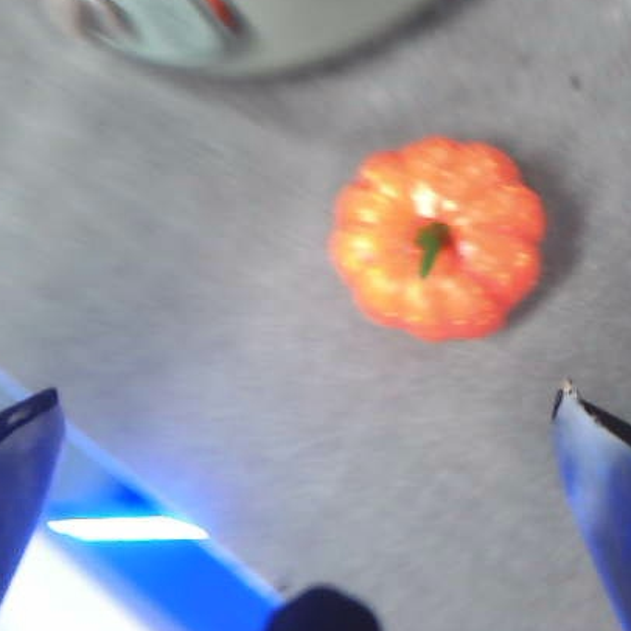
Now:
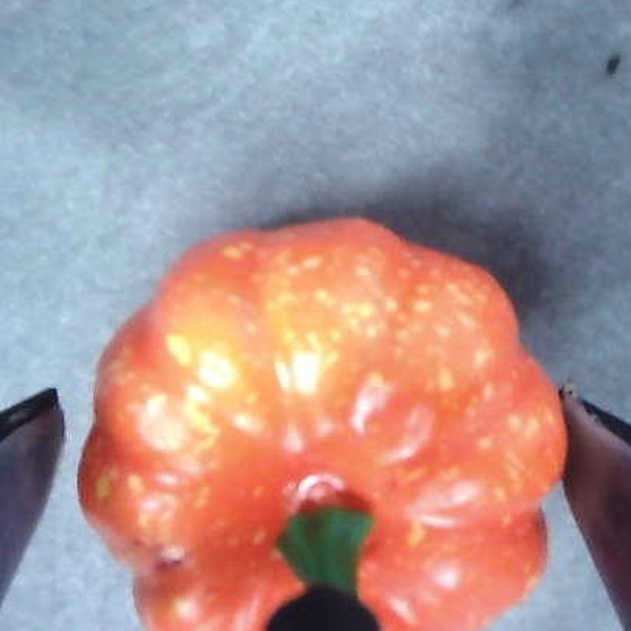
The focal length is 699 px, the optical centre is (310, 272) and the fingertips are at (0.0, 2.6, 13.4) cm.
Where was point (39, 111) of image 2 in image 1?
[307, 138]
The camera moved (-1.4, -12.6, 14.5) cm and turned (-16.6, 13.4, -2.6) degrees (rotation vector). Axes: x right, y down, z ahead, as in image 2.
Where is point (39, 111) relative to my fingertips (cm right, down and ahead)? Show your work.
Match in image 1: (307, 138)
Lens distortion: small
Without the rotation = (307, 138) rotated by (16.6, -13.4, 2.6) degrees = (142, -104)
Shift in y = -104 - 111 = -215 px
Pixels from centre = -104 - 272 = -376 px
Depth = (focal length · move down - pixels from centre · move ahead) / shift = (699 · (-12.6) - (-376) · 14.5) / (-215) = (-8807.4 - (-5452)) / (-215) = -3355.4 / (-215) = 15.6 cm
Right of the camera = (x - centre x) · depth / focal length = (39 - 310) · 15.6 / 699 = -6.0 cm
Down from the camera = (y - centre y) · depth / focal length = (111 - 272) · 15.6 / 699 = -3.6 cm
From the fingertips = (right, down, depth) - fingertips = (-6.0, -3.6, 15.6) - (0.0, 2.6, 13.4) = (-6.0, -6.2, 2.2) cm
If I closed now, would that point be between the fingertips? no
